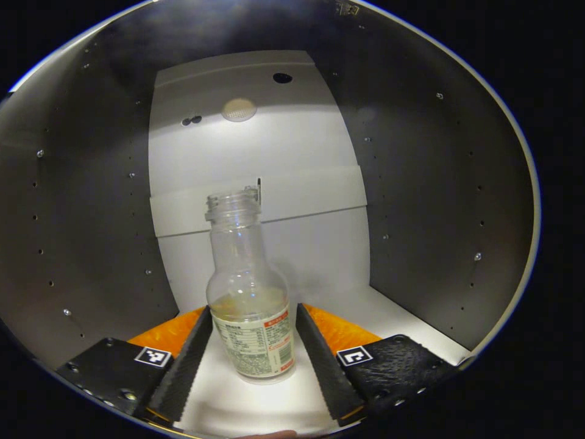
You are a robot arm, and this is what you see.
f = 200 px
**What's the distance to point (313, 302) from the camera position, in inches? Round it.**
11 inches.

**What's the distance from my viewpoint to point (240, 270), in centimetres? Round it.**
12 centimetres.

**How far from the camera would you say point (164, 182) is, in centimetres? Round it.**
25 centimetres.

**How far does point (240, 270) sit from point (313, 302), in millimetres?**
210 millimetres.

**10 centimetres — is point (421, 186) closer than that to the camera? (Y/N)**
N.

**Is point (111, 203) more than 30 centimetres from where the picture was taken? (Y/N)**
N.

